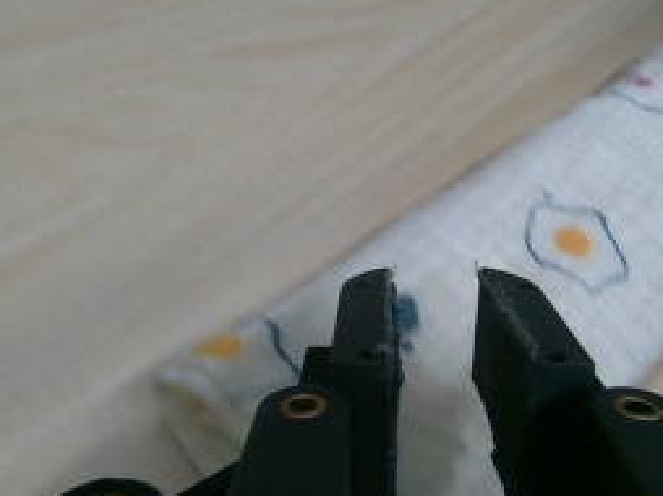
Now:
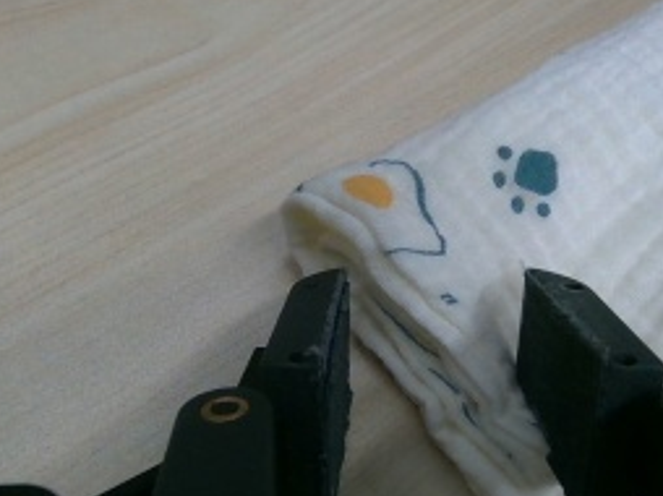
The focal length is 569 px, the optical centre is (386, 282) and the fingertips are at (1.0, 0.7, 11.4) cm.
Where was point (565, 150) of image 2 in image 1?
[423, 291]
